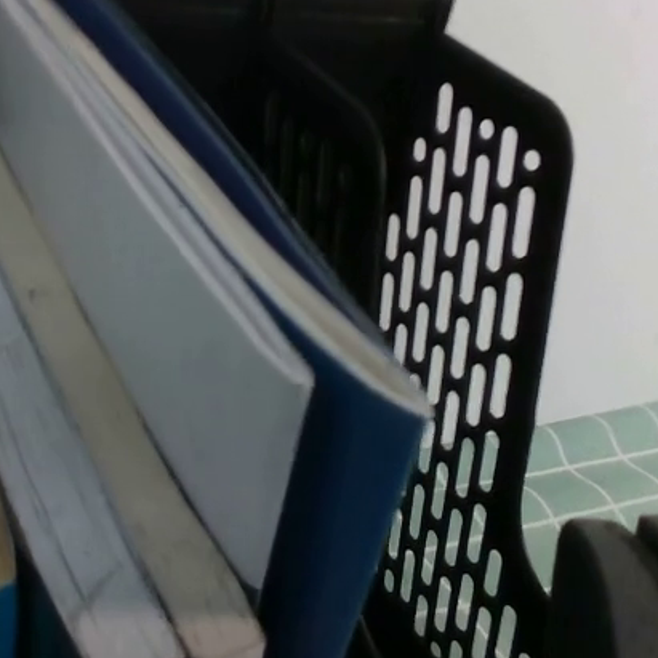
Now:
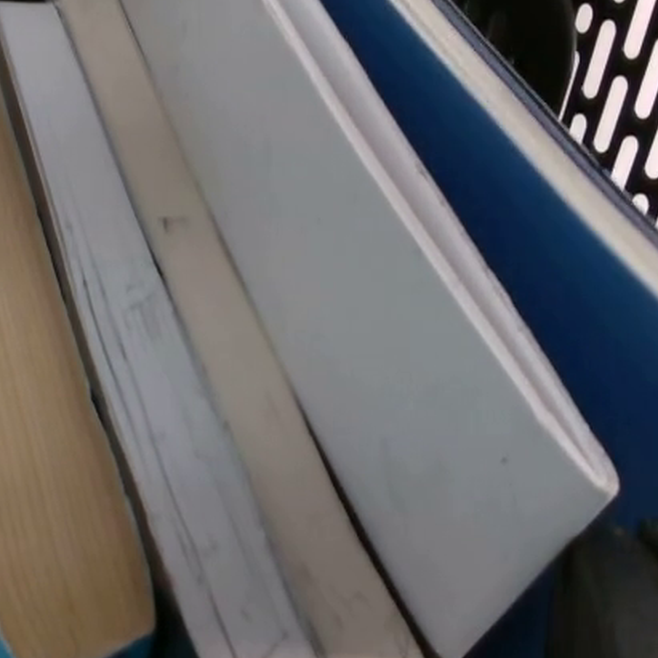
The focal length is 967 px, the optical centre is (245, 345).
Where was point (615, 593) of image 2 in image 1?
on the gripper
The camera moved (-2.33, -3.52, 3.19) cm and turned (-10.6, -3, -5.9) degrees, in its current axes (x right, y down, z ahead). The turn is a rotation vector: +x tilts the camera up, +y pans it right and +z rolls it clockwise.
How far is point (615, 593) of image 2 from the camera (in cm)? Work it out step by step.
Same point in image 1: it moves with the camera, so can't triangulate
Estimated depth ≈ 9.2 cm
